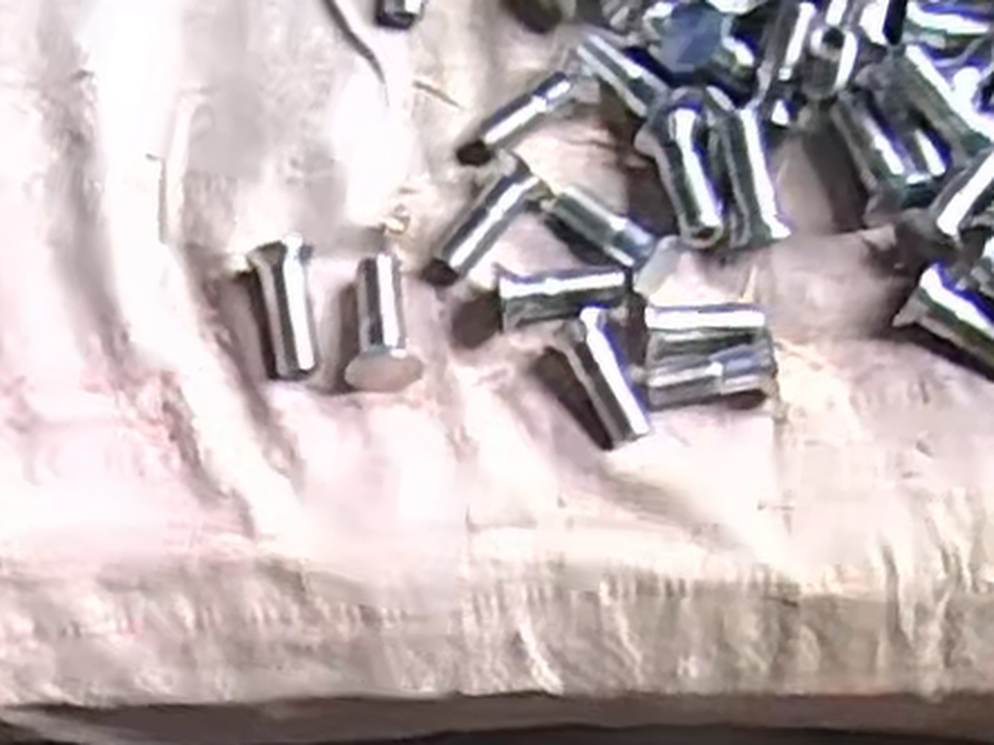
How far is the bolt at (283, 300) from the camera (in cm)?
39.0
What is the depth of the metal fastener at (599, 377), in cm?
38.1
